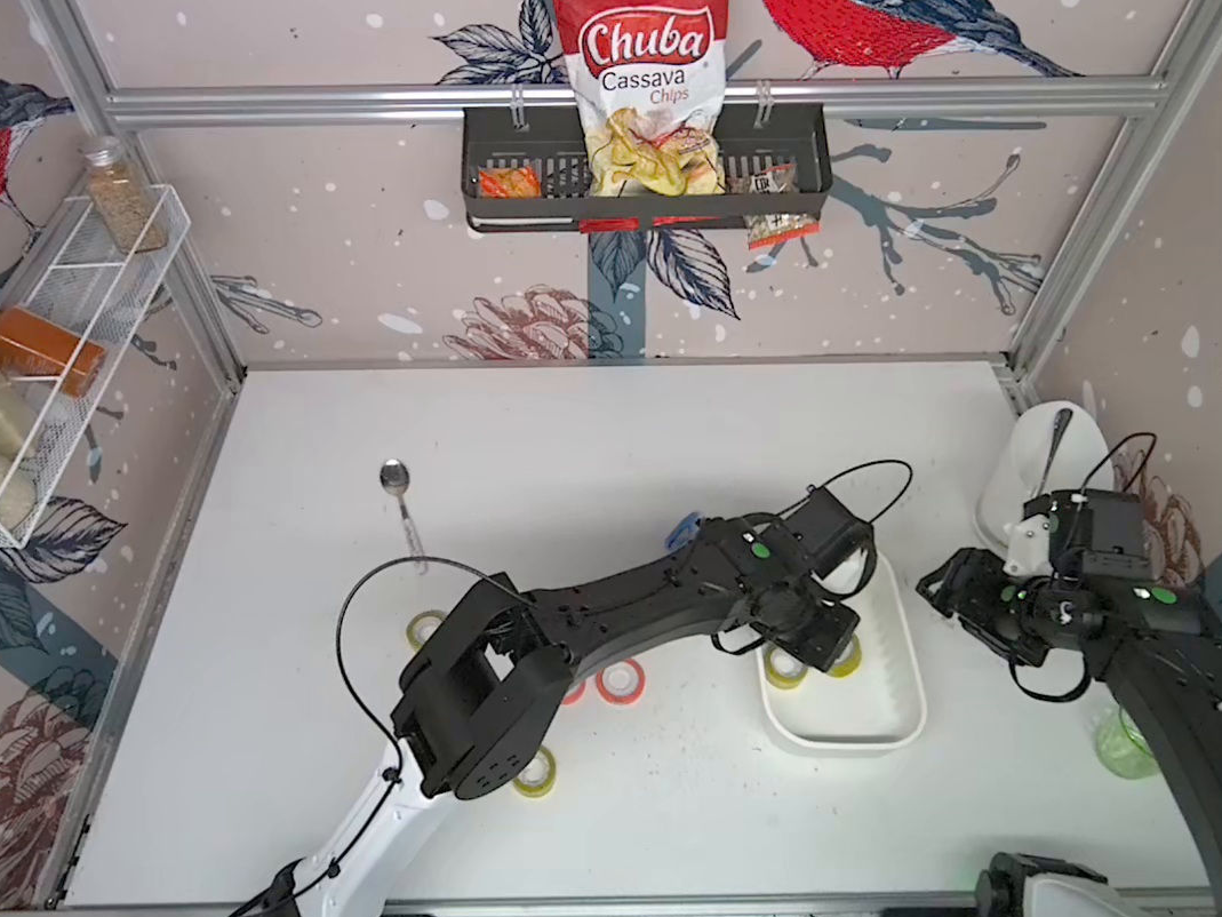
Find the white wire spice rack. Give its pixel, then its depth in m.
(53, 339), 0.742 m
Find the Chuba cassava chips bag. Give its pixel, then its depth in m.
(645, 42), 0.818 m
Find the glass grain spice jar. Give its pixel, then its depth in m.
(134, 215), 0.867 m
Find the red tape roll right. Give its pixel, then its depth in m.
(625, 683), 0.910 m
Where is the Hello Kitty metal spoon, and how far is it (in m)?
(394, 473), 1.092 m
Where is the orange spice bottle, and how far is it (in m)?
(28, 343), 0.728 m
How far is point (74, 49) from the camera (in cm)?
87.6
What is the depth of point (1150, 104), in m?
0.937
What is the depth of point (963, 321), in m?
1.226
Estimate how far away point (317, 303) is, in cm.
119.5
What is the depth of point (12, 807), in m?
0.810
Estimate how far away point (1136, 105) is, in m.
0.942
